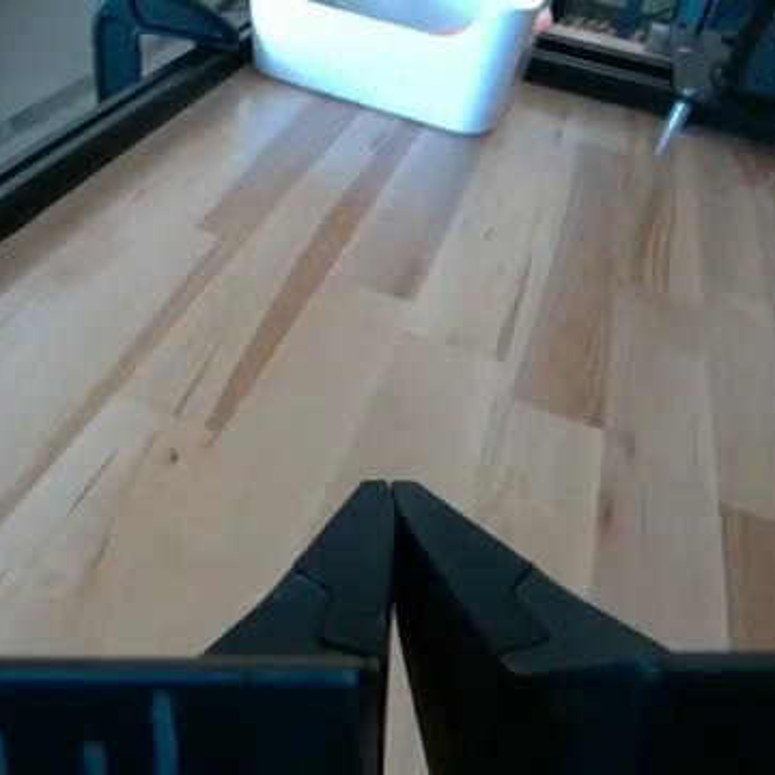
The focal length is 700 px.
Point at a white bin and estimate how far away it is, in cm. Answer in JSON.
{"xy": [414, 57], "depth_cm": 42.9}
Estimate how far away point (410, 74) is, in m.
0.437
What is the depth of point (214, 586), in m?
0.211
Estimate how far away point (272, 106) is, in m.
0.467
